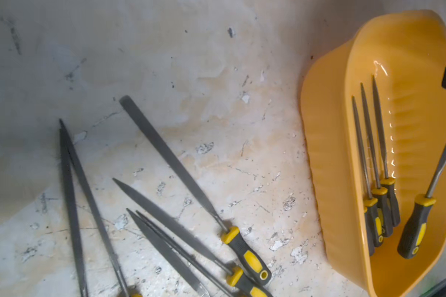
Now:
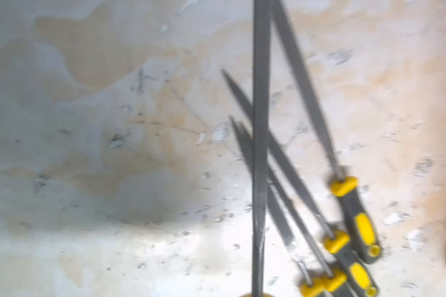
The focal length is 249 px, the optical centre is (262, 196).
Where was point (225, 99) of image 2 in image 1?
[120, 198]
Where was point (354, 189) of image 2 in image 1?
[238, 234]
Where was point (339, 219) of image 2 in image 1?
[234, 258]
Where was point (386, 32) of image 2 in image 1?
[235, 124]
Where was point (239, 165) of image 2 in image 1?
[142, 241]
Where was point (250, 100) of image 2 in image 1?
[141, 193]
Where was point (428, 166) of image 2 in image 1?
[292, 201]
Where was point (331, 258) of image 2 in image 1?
[234, 289]
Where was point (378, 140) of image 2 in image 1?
[250, 194]
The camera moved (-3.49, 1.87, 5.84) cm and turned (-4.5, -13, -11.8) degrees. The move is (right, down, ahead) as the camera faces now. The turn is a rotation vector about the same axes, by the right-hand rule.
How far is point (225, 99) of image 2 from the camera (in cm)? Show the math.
Match in image 1: (120, 198)
Lens distortion: small, but non-square pixels can throw off triangulation
Depth by eye ≈ 13.1 cm
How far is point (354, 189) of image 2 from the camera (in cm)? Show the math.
Match in image 1: (238, 234)
Lens distortion: small
Corrected for the turn = (238, 234) rotated by (4.5, 13, 11.8) degrees = (289, 214)
Parallax in x = 289 − 354 = -65 px
Pixels from centre = 289 − 262 = 27 px
Depth = (focal length × move right − pixels from centre × move ahead) ÷ parallax = (249 × (-3.49) − 27 × 5.84) ÷ (-65) = (-869.01 − 157.68) ÷ (-65) = -1026.69 ÷ (-65) = 15.8 cm
